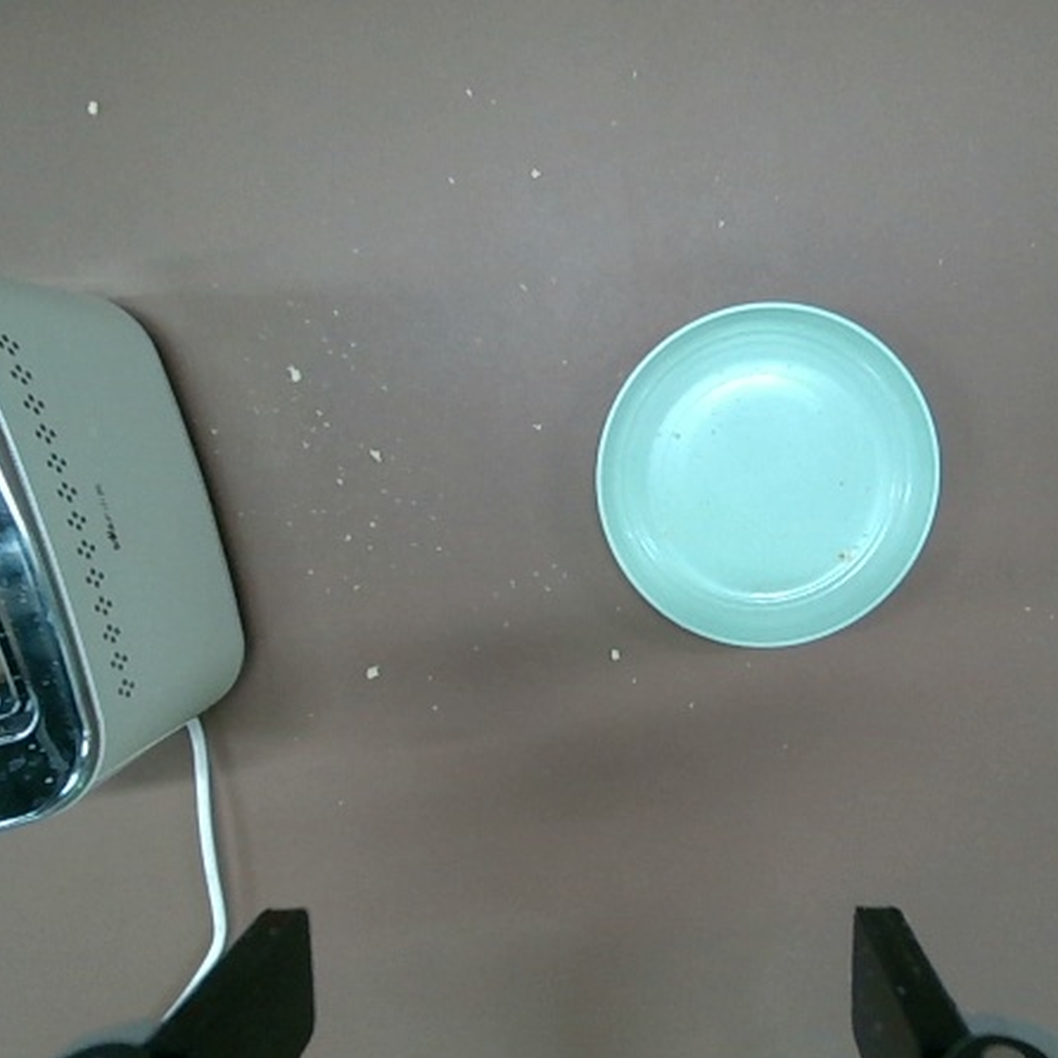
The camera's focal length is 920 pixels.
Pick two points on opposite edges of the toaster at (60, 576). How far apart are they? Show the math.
Physical size ≈ 25.0 cm
Endpoints: (60, 292), (60, 807)
Apparent size = 807 - 292 = 515 px
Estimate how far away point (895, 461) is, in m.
0.543
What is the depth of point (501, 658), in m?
0.573
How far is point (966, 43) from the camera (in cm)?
51.0
